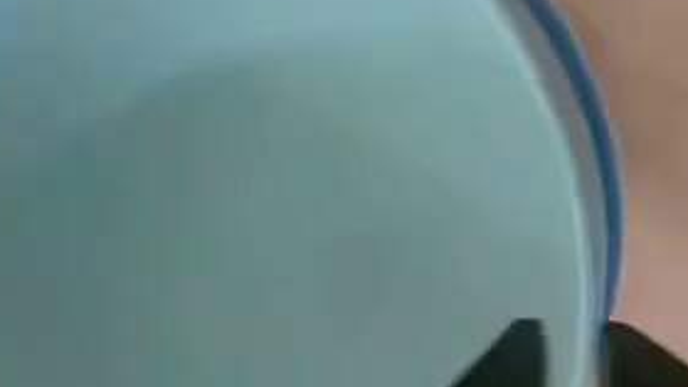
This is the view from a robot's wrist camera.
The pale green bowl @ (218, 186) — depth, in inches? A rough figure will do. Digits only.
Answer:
8
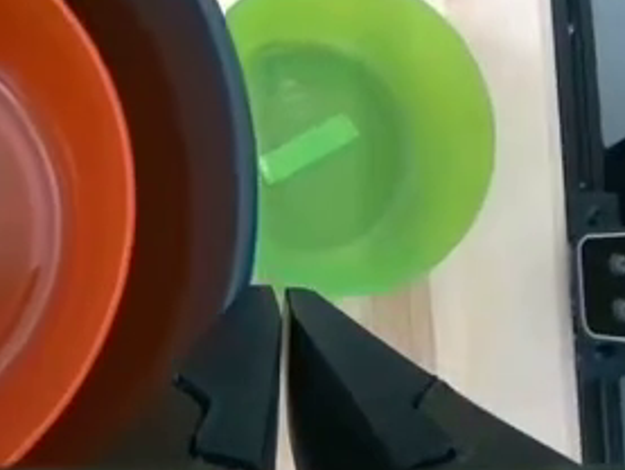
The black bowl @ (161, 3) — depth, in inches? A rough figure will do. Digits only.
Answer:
5
